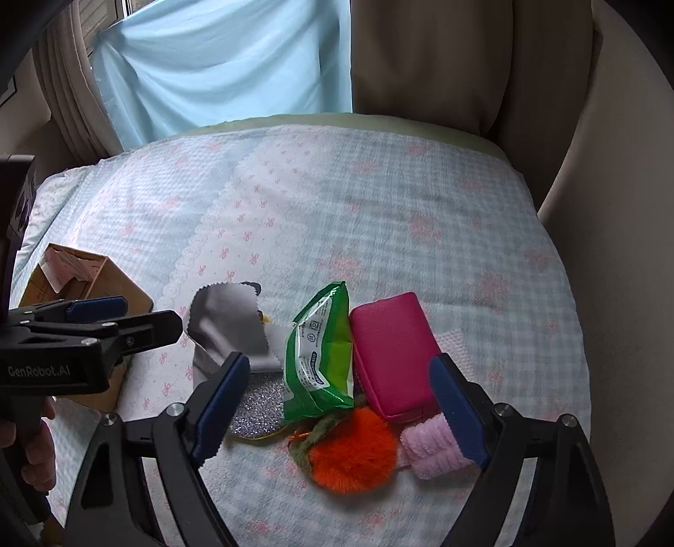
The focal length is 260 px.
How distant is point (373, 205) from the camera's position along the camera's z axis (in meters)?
0.33

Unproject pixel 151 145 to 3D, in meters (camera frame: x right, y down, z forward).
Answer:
(-0.587, -0.453, 0.564)

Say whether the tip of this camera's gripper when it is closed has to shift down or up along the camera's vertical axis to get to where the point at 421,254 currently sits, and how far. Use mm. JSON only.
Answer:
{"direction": "up", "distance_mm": 75}

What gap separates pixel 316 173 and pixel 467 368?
34.0cm

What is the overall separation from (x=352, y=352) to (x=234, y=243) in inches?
8.63

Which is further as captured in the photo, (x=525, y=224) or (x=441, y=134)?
(x=441, y=134)

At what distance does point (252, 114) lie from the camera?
2.497 feet

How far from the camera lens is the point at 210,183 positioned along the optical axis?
15.80 inches

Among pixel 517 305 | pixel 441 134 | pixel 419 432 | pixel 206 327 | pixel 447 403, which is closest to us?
pixel 447 403

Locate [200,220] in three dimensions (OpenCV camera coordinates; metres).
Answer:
(-0.211, -0.104, 0.349)

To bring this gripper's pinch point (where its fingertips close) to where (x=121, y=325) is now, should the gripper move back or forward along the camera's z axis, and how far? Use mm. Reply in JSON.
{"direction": "back", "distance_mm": 40}

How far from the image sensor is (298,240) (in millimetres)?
308

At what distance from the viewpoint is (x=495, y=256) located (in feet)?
0.89

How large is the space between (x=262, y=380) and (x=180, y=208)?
345 millimetres

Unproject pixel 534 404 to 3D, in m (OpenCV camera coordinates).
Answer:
(0.192, 0.114, 0.178)

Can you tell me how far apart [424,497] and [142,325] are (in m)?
0.24

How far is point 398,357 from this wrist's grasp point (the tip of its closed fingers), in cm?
7.4

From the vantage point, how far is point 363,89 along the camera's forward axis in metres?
0.50

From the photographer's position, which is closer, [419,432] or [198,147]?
[419,432]

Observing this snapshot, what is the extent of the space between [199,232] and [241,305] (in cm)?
21.2

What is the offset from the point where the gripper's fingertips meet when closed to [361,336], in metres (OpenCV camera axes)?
(0.018, 0.002, 0.073)

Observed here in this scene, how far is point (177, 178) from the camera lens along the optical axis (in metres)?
0.43

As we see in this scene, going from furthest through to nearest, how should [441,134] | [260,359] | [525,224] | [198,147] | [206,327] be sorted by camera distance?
[198,147] → [441,134] → [525,224] → [260,359] → [206,327]

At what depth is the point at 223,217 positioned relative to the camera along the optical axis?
1.132 feet

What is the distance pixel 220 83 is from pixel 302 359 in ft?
3.29

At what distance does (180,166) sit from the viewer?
0.46 metres

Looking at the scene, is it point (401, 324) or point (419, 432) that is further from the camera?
point (401, 324)
